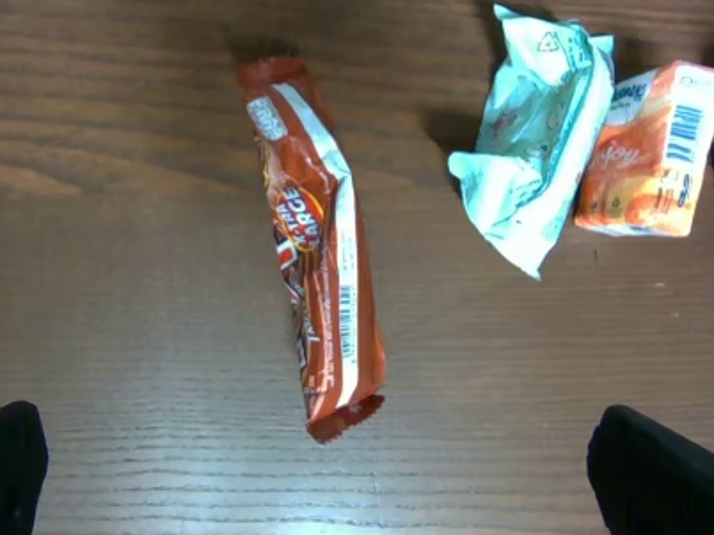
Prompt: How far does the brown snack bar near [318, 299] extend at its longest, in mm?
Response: 183 mm

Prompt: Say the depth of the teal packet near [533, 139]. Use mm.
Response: 253 mm

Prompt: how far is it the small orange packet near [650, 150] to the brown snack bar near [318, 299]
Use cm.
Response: 15.8 cm

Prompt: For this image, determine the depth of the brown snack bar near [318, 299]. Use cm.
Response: 24.9 cm

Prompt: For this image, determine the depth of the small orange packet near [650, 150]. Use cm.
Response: 24.9 cm

